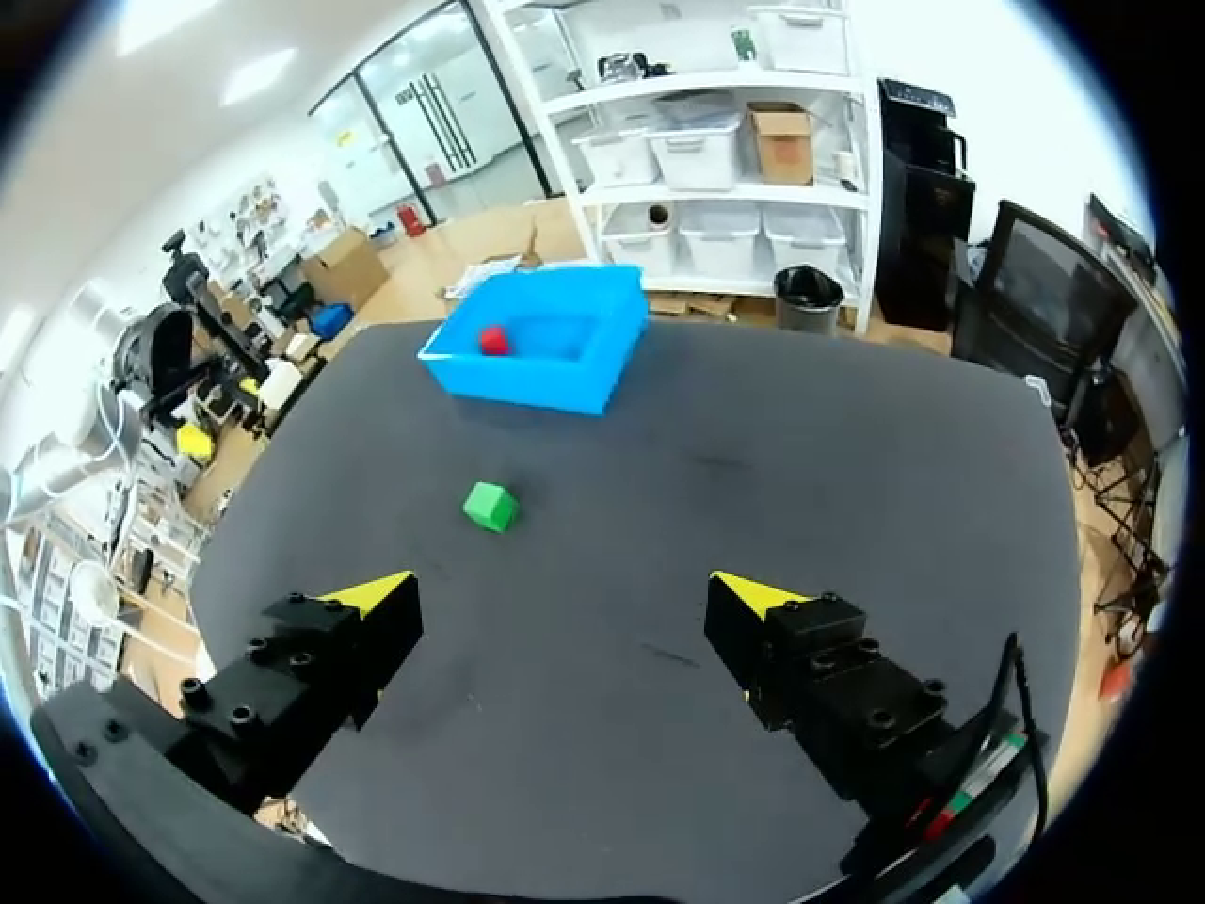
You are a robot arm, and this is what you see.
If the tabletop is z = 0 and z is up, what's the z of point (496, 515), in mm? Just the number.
18
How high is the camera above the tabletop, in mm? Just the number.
281
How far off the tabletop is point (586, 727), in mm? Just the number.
0
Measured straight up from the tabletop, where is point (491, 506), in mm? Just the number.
26
